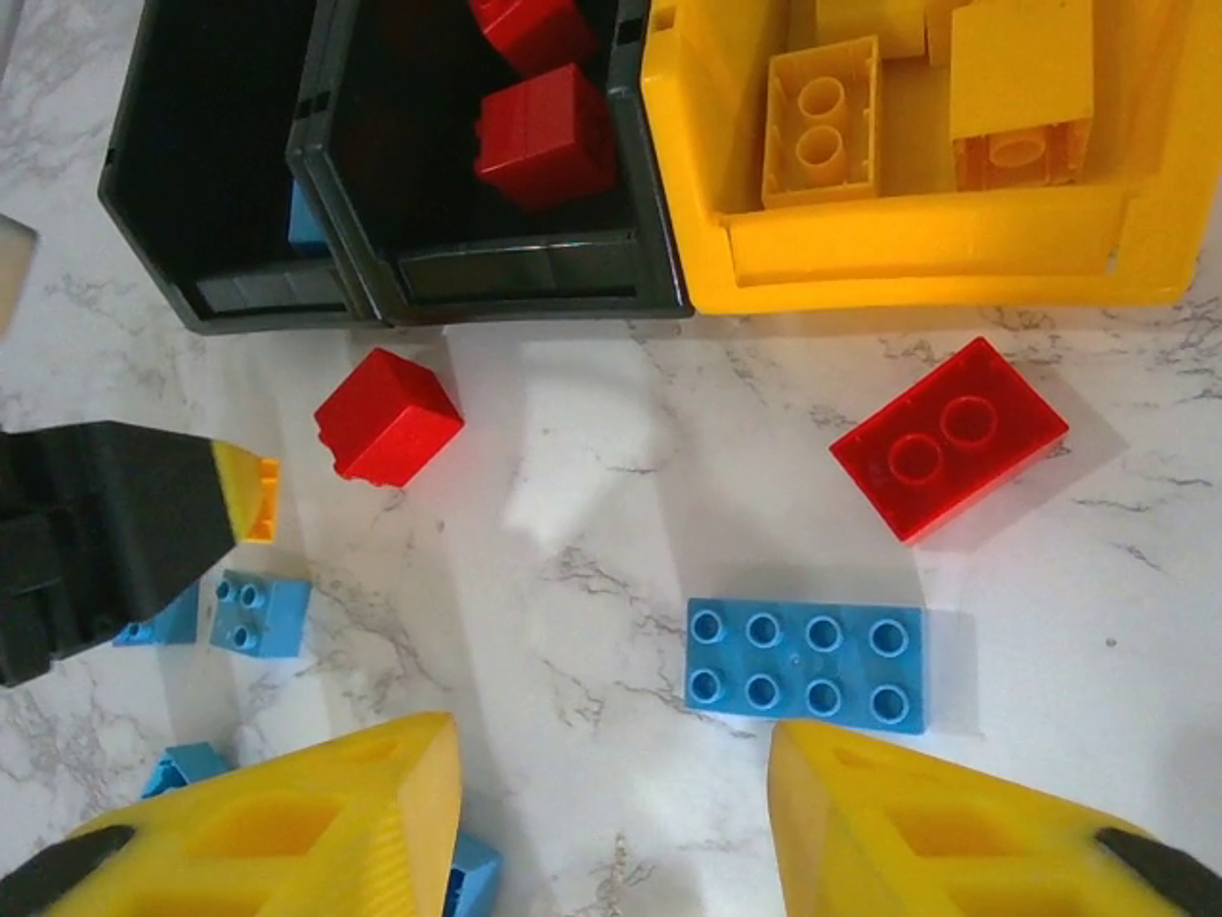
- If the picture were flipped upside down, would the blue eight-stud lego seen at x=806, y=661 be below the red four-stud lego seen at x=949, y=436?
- no
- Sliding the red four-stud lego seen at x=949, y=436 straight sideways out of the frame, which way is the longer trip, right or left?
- left
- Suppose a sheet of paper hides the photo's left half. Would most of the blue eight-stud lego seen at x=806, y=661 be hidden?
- no
